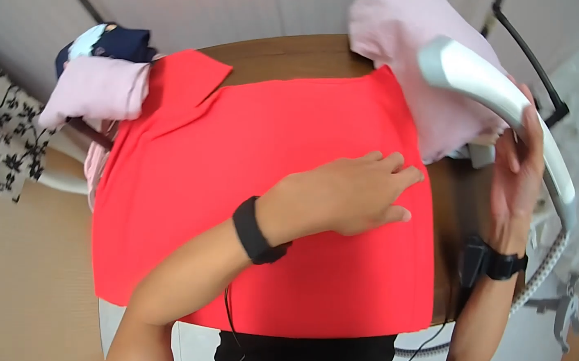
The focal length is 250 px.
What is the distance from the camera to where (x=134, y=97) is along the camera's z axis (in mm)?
348

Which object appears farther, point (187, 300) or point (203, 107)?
point (203, 107)

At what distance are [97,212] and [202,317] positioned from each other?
0.28 m

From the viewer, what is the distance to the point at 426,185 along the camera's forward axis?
0.33 metres

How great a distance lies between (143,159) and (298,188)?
317 millimetres

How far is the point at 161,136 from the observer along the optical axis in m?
0.40

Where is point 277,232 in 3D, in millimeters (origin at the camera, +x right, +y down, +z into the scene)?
(-9, 42, 200)

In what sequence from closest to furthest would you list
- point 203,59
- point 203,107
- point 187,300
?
point 187,300, point 203,107, point 203,59

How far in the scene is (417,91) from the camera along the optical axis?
11.98 inches

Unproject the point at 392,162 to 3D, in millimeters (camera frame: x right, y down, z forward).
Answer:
(119, -21, 272)

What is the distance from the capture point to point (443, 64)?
0.651 ft

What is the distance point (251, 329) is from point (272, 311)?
0.04 m

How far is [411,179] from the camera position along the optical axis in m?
0.26

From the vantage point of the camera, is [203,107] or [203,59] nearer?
[203,107]

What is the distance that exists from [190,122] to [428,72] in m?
0.36

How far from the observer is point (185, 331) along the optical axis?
0.91 meters

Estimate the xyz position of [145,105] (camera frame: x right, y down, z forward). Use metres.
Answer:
(-0.292, -0.158, 0.443)

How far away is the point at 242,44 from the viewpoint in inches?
17.78

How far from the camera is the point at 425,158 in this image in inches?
13.35

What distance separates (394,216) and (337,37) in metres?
0.37

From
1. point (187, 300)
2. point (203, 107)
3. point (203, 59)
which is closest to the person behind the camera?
point (187, 300)

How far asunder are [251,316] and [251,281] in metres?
0.05
